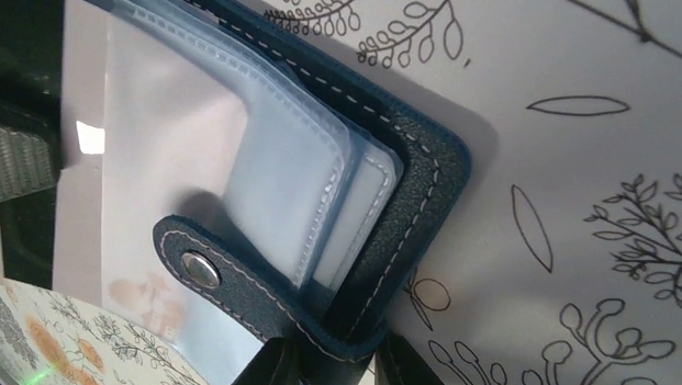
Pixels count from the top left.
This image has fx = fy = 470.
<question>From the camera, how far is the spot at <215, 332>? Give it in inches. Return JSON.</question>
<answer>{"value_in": 4.4}</answer>
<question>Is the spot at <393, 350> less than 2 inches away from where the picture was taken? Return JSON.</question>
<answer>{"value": false}</answer>
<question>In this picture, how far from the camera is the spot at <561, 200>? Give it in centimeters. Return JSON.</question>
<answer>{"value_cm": 6.3}</answer>
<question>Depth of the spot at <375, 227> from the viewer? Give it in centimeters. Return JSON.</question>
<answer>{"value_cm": 7.6}</answer>
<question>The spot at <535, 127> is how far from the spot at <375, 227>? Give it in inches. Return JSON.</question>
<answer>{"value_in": 1.1}</answer>
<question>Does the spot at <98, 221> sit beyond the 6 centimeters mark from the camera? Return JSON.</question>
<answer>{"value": true}</answer>
